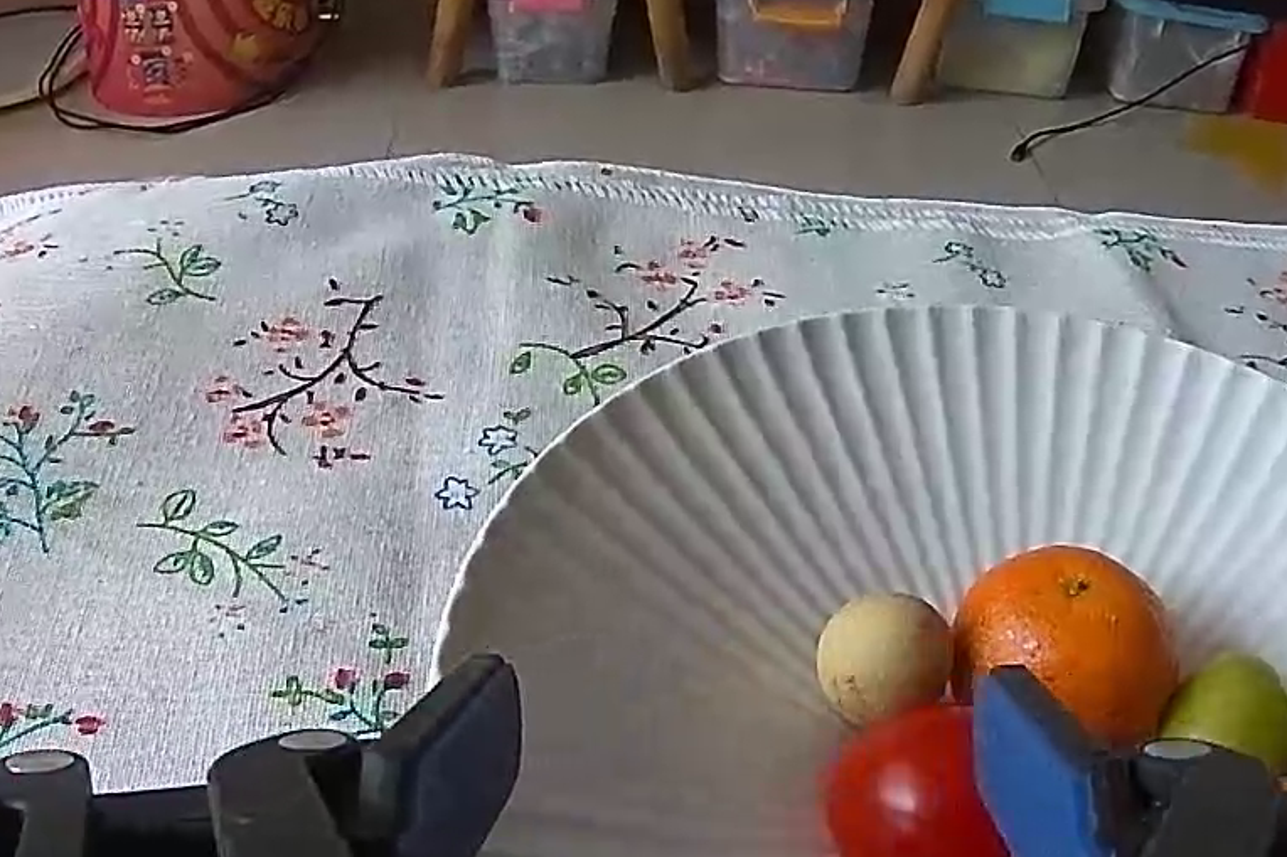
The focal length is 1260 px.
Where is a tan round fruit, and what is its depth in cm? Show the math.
Position in the image: (883, 659)
Opposite edges: (815, 678), (951, 628)
Size in the image = √((951 - 815)² + (678 - 628)²) = 145 px
Actual size ≈ 2.5 cm
Depth = focal length × actual size / size in the image = 1260 × 2.5 / 145 = 21.7 cm
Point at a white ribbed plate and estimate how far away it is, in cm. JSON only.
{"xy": [955, 428], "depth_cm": 26.3}
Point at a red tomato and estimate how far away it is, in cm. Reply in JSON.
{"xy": [905, 807], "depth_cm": 18.4}
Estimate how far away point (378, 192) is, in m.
0.337
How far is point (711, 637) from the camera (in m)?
0.223
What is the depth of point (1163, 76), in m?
1.227
